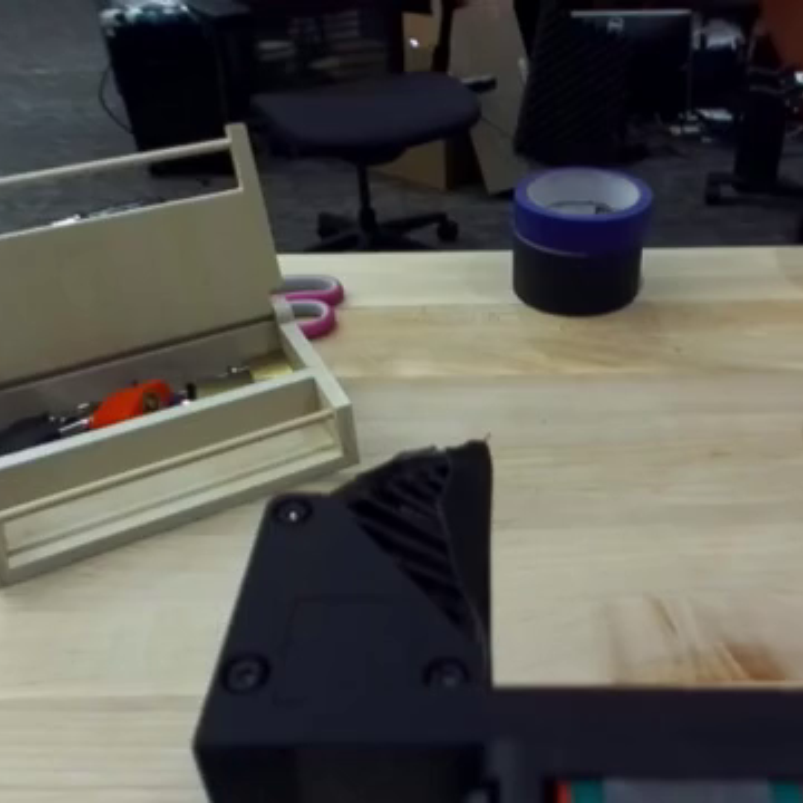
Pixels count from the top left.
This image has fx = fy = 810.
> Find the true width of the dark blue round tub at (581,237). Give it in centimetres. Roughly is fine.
About 9 cm across.
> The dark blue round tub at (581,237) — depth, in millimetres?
That's 541 mm.
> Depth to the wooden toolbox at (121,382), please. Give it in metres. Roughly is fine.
The camera is 0.47 m from the wooden toolbox at (121,382).
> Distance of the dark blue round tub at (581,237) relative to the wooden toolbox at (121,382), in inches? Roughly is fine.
About 12 in apart.
